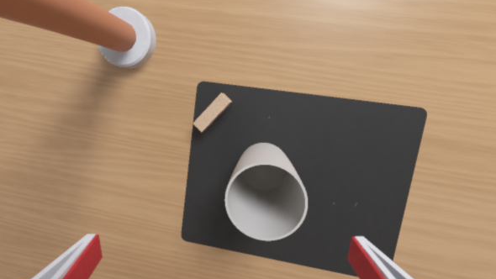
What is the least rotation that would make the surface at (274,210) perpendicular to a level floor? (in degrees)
approx. 1 deg
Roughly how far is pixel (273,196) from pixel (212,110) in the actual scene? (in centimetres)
approx. 15.5 centimeters
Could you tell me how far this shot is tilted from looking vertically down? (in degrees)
approx. 10 deg
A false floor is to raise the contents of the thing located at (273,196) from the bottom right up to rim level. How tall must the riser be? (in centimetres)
approx. 12.4 centimeters
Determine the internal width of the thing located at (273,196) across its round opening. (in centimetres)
approx. 8.0 centimeters
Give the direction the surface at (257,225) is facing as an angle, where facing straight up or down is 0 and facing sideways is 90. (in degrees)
approx. 89 deg
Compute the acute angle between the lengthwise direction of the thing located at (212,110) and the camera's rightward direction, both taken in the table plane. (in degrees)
approx. 46 deg
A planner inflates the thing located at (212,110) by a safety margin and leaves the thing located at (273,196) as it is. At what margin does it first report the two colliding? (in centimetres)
approx. 6.7 centimeters
